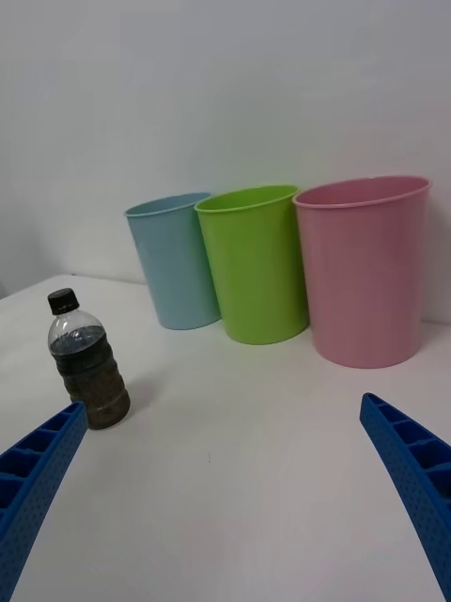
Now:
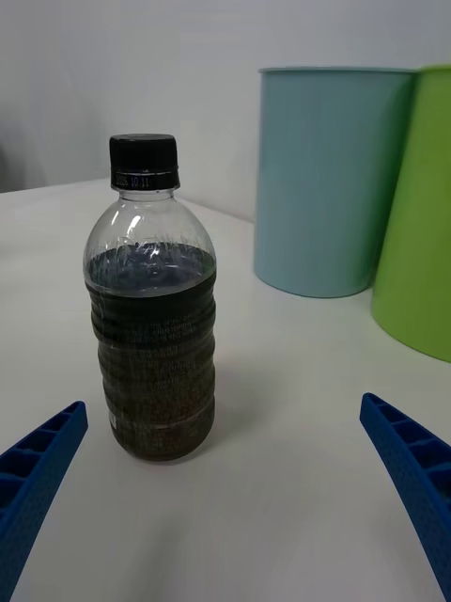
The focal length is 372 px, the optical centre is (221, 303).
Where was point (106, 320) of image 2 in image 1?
[63, 366]
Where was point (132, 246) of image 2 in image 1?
[65, 334]
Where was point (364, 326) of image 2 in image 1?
[218, 338]
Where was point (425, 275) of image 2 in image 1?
[230, 303]
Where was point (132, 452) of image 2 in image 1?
[92, 427]
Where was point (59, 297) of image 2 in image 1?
[39, 369]
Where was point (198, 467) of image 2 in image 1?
[124, 425]
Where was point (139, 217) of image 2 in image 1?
[66, 322]
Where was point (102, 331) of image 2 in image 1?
[63, 372]
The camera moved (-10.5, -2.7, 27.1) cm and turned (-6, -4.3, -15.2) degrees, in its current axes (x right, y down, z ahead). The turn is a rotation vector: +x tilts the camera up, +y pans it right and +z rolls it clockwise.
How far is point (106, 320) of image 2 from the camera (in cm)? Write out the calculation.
Same point in image 1: (63, 366)
Lens distortion: small
With the camera's turn undone = (63, 366) rotated by (6, 4.3, 15.2) degrees = (90, 287)
Shift in y = 287 - 320 = -33 px
Pixels from centre = 287 - 303 = -16 px
Depth = (focal length * move down - pixels from centre * move ahead) / shift = (372 * (-2.7) - (-16) * 27.1) / (-33) = (-1004.4 - (-433.6)) / (-33) = -570.8 / (-33) = 17.3 cm
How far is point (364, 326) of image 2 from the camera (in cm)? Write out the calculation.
Same point in image 1: (218, 338)
Lens distortion: small
With the camera's turn undone = (218, 338) rotated by (6, 4.3, 15.2) degrees = (242, 301)
Shift in x = 242 - 364 = -122 px
Pixels from centre = 242 - 221 = 21 px
Depth = (focal length * move right - pixels from centre * move ahead) / shift = (372 * (-10.5) - 21 * 27.1) / (-122) = (-3906 - 569.1) / (-122) = -4475.1 / (-122) = 36.7 cm
